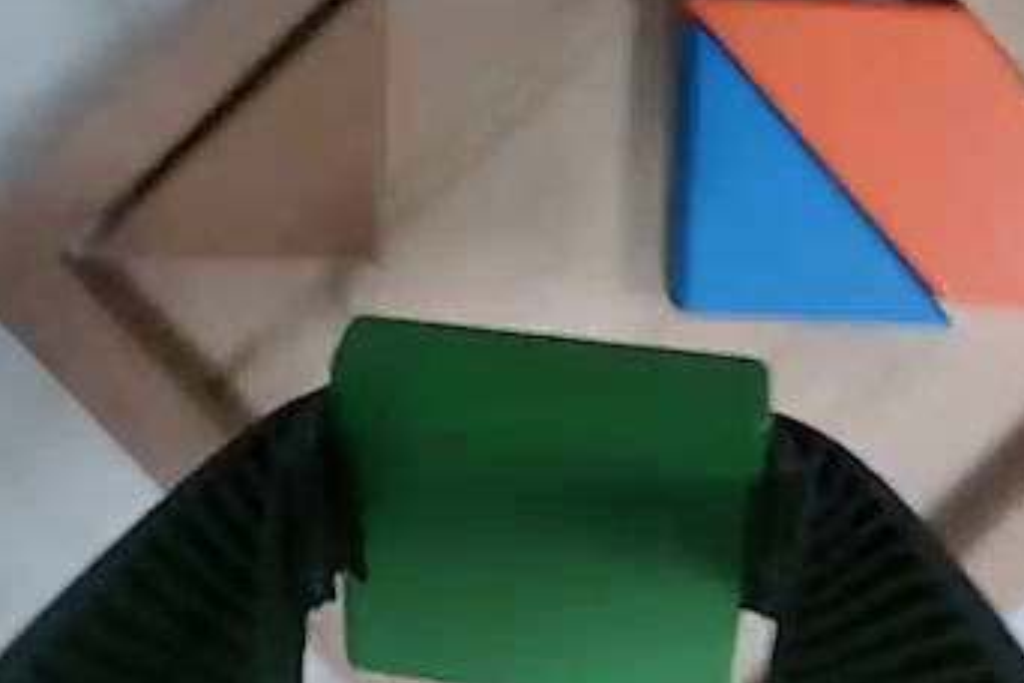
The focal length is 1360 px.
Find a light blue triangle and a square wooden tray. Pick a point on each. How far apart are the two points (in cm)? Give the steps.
Light blue triangle: pixel (756, 214), depth ≈ 17.6 cm
Square wooden tray: pixel (70, 244), depth ≈ 17.4 cm
Difference across the image ≈ 8.8 cm
Depth difference = 17.6 - 17.4 = 0.2 cm
Total distance = sqrt(difference across the image^2 + depth difference^2) = sqrt(8.8^2 + 0.2^2) = 8.8 cm
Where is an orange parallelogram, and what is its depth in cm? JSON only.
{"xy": [950, 151], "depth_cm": 17.7}
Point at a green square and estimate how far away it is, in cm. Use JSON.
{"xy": [546, 513], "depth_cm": 12.0}
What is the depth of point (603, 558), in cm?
12.1
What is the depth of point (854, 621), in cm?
9.7
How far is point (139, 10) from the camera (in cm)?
17.4
